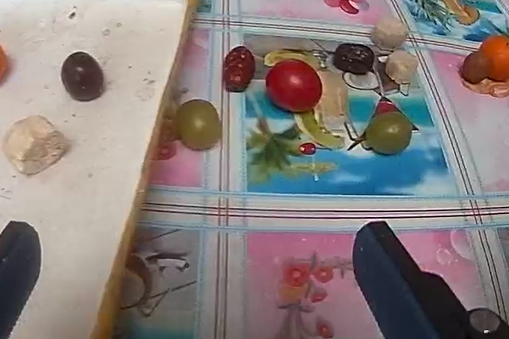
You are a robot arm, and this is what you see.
<question>What's the actual width across the red tomato at (292, 80) in cm? Format: JSON</question>
<answer>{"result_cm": 3.2}</answer>
<question>Camera distance of the dark fruit at (83, 78) in cm? Format: JSON</question>
<answer>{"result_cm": 24.5}</answer>
